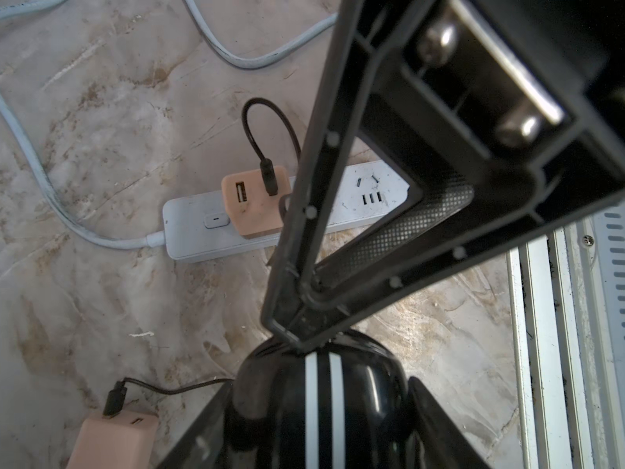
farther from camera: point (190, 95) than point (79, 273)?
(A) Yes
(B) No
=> (A)
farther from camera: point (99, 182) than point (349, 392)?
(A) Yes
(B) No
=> (A)
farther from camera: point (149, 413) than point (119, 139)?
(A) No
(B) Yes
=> (A)
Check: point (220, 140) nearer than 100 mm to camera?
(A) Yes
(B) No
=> (B)
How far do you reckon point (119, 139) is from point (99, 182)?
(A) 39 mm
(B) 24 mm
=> (A)
